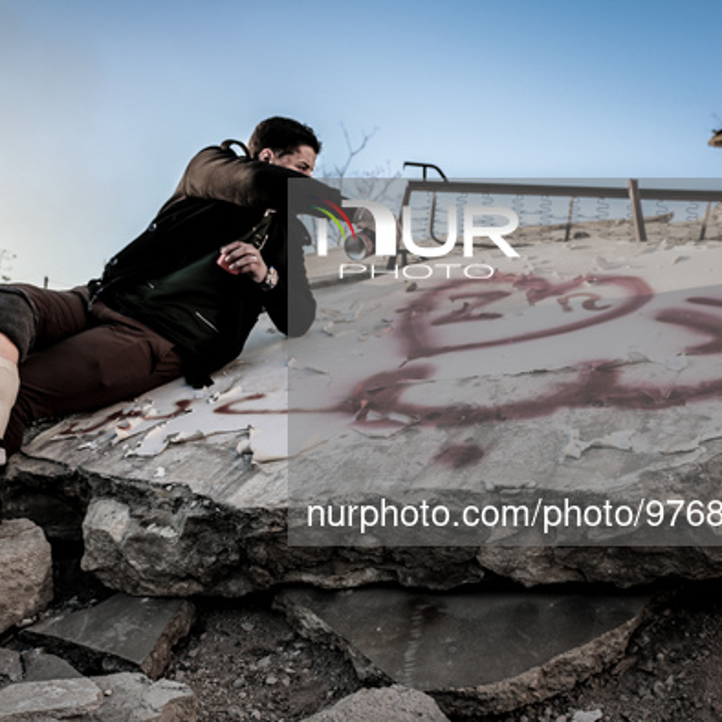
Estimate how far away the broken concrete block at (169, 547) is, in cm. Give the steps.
Edges: (82, 523), (238, 562)
True span: about 40.0 cm
Apparent span = sqrt((238 - 82)^2 + (562 - 523)^2) = 161 px
Focal length: about 650 px
Depth = focal length * true span / apparent span = 650 * 40.0 / 161 = 161.5 cm
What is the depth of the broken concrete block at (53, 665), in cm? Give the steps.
Edges: (23, 675), (83, 675)
True span: about 13.2 cm
Apparent span = 83 - 23 = 60 px
Depth = focal length * true span / apparent span = 650 * 13.2 / 60 = 143.0 cm
